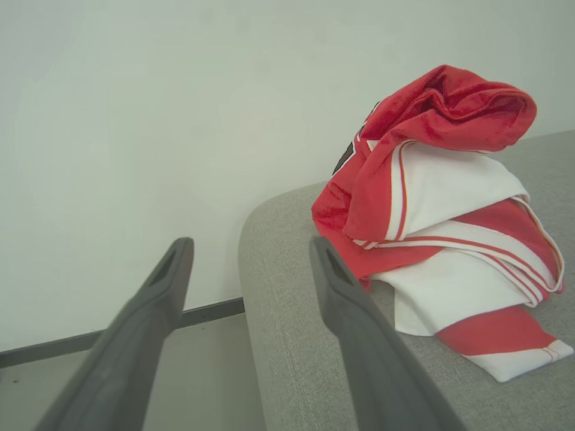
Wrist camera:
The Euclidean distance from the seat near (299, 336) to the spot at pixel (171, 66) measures 44.5 cm.
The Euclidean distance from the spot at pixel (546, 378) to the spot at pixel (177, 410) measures 58.8 cm.
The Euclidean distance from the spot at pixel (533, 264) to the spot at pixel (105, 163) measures 59.3 cm.
